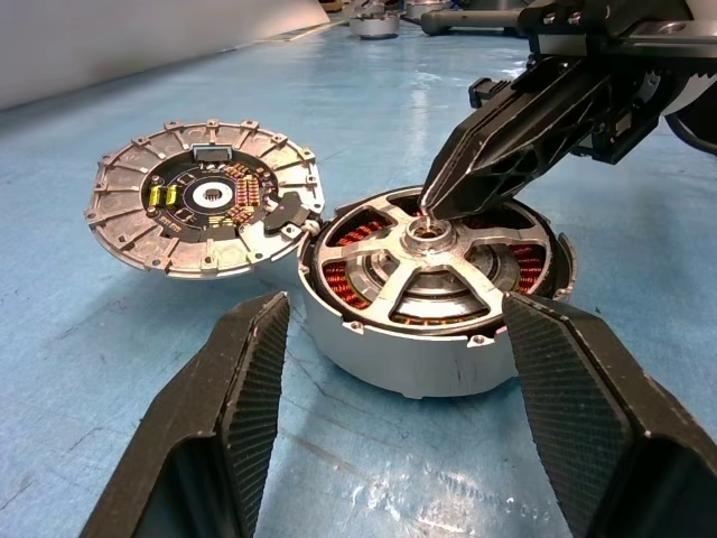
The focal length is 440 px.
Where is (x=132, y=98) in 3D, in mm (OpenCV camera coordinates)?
(-263, -202, 502)

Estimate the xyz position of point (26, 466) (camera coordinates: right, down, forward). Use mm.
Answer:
(-100, 59, 130)

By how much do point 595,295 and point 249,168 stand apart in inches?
6.22

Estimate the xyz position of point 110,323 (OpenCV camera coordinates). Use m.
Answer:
(-0.105, 0.021, 0.182)

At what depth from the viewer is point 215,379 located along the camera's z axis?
0.229 ft

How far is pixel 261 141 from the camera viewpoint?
0.676 ft

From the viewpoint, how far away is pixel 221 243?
165 mm

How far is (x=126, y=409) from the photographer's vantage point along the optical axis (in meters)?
0.145

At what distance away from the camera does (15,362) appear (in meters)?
0.166

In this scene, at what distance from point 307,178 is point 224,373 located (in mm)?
131

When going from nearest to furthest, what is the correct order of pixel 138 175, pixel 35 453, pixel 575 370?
pixel 575 370 < pixel 35 453 < pixel 138 175

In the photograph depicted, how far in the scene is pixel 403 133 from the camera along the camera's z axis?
354 mm

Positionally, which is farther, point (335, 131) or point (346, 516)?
point (335, 131)

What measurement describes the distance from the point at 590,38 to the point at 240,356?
15.0cm

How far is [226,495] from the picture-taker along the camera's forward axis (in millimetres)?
66

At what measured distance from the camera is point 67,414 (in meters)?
0.145

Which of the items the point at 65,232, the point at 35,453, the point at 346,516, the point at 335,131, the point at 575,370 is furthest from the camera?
the point at 335,131

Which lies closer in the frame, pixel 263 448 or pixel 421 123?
pixel 263 448

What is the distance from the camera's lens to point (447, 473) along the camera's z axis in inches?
4.78

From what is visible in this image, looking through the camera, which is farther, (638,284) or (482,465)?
(638,284)

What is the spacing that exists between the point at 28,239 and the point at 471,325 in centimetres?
25.2

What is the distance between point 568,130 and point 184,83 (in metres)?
0.533

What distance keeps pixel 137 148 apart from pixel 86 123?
30.3cm
